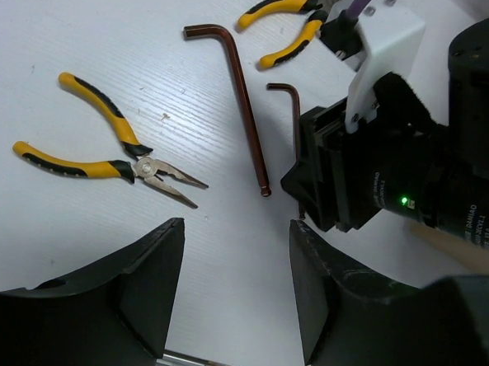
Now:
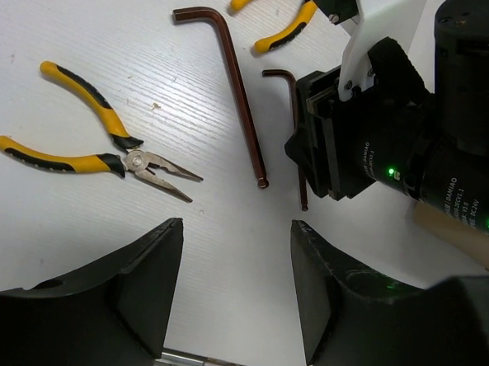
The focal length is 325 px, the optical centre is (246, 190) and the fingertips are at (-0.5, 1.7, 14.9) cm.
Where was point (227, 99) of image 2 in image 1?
[233, 110]
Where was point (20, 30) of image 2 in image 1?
[41, 43]
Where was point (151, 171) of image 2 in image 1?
[159, 178]
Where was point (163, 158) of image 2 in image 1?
[171, 166]
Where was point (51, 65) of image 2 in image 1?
[69, 76]
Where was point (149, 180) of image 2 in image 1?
[157, 186]
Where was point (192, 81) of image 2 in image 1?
[200, 93]
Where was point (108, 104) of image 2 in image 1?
[120, 113]
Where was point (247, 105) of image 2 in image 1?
[252, 117]
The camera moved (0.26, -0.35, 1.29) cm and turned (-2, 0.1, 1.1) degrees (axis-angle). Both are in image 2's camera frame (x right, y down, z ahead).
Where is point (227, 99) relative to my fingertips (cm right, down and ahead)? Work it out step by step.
In image 1: (233, 110)
Lens distortion: small
Without the rotation = (233, 110) rotated by (2, -0.1, -1.1) degrees = (231, 98)
Disparity in x = 231 − 227 = 4 px, too small to triangulate
Depth by eye ≈ 30.9 cm
Right of the camera = (x − centre x) × depth ÷ focal length = (227 − 246) × 30.9 ÷ 325 = -1.8 cm
Down from the camera = (y − centre y) × depth ÷ focal length = (99 − 190) × 30.9 ÷ 325 = -8.7 cm
From the fingertips = (right, down, depth) − fingertips = (-1.8, -8.7, 30.9) − (-0.5, 1.7, 14.9) = (-1.3, -10.4, 16.0) cm
Would the fingertips close on that exact spot? no
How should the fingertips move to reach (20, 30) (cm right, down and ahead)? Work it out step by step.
In image 1: (41, 43)
Lens distortion: small
Without the rotation = (41, 43) rotated by (2, -0.1, -1.1) degrees = (34, 33)
Disparity in x = 34 − 20 = 14 px
Pixels from centre = 34 − 246 = -212 px
Depth = (focal length × move right − pixels from centre × move ahead) ÷ disparity = (325 × 0.26 − (-212) × 1.29) ÷ 14 = (84.5 − (-273.48)) ÷ 14 = 357.98 ÷ 14 = 25.6 cm
Right of the camera ≈ -18.1 cm
Down from the camera ≈ -12.8 cm
From the fingertips = (right, down, depth) − fingertips = (-18.1, -12.8, 25.6) − (-0.5, 1.7, 14.9) = (-17.6, -14.5, 10.7) cm
Would the fingertips close on that exact spot? no
